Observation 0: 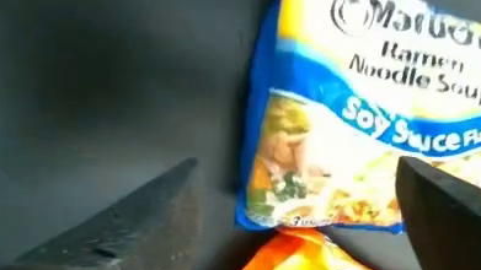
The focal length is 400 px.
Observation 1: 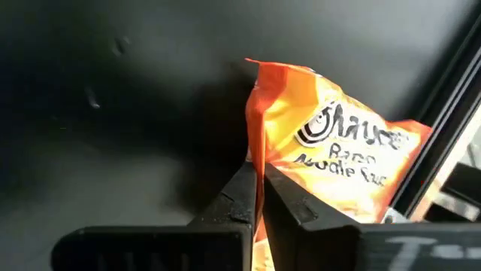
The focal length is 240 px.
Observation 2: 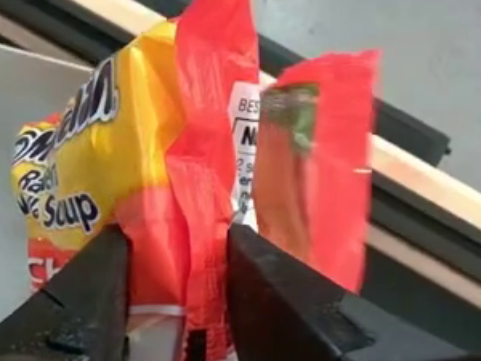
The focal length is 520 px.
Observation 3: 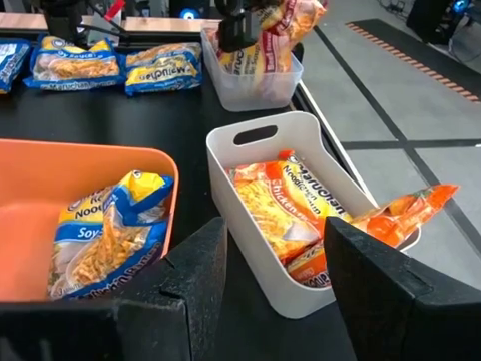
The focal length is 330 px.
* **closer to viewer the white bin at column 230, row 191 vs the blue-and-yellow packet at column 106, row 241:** blue-and-yellow packet
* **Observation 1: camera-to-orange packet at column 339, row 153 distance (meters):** 0.12
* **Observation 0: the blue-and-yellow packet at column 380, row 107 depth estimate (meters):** 0.16
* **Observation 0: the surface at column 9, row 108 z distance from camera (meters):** 0.16
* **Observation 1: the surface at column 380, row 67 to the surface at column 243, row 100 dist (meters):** 0.11
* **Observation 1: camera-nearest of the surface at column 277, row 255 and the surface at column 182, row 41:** surface at column 277, row 255
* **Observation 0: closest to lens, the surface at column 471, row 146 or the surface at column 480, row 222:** surface at column 480, row 222
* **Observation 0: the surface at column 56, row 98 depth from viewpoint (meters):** 0.16
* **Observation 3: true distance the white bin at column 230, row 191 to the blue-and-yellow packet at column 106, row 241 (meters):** 0.11
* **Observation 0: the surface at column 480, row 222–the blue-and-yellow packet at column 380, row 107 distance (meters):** 0.09
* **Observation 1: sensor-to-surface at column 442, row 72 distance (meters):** 0.21
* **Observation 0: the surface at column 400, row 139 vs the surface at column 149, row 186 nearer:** surface at column 149, row 186
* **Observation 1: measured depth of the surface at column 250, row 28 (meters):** 0.11
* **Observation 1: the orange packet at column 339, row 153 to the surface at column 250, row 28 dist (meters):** 0.07
